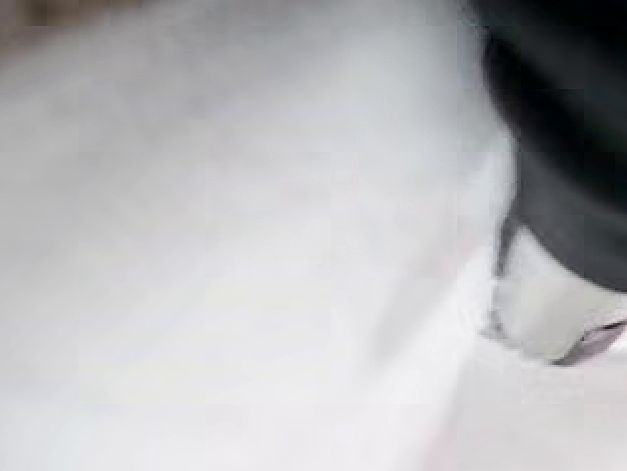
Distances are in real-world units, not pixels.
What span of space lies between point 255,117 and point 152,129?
0.016m

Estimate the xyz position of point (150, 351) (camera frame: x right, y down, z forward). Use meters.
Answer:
(-0.028, 0.021, 0.109)

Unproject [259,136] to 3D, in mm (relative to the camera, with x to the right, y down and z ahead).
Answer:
(-8, -15, 100)

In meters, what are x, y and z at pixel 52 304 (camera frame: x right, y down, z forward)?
(-0.042, 0.011, 0.102)

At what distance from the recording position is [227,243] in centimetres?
10.5

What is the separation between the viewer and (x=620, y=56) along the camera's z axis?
0.065 meters

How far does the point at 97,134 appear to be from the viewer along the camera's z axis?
0.323ft

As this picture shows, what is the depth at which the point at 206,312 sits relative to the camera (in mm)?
108

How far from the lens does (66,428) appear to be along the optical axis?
10.8 centimetres

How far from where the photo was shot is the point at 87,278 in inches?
4.01

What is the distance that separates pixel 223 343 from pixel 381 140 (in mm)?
46

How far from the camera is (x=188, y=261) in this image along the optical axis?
104 millimetres

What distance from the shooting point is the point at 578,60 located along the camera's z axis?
68mm

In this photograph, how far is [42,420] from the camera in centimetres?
10.6

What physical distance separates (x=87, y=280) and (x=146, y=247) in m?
0.011
